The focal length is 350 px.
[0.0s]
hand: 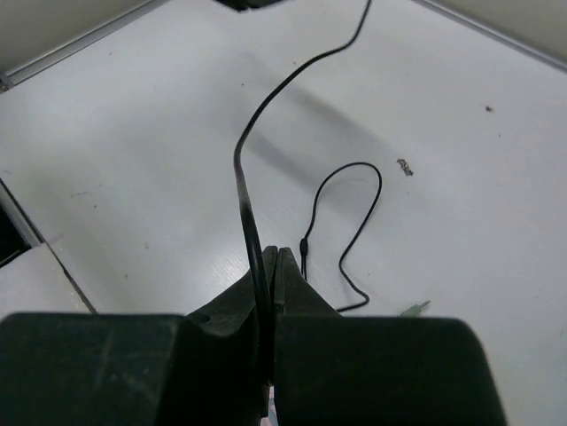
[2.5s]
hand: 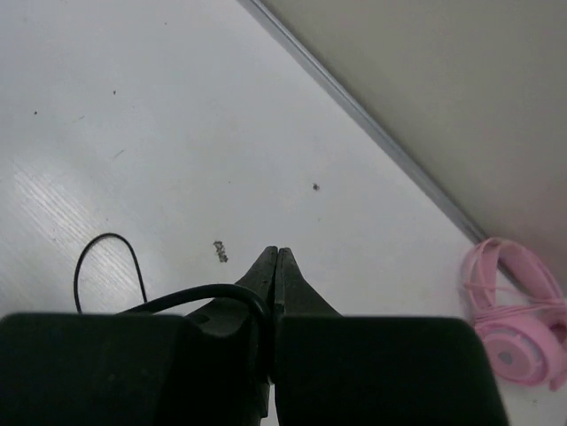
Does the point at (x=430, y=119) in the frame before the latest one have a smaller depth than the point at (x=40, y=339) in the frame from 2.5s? No.
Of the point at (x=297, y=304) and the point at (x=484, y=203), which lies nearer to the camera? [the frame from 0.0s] The point at (x=297, y=304).
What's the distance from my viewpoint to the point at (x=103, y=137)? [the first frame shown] 49.5 centimetres.
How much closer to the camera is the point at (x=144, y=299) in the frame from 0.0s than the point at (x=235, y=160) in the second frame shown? 9.6 centimetres.
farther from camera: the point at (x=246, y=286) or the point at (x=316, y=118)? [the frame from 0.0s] The point at (x=316, y=118).
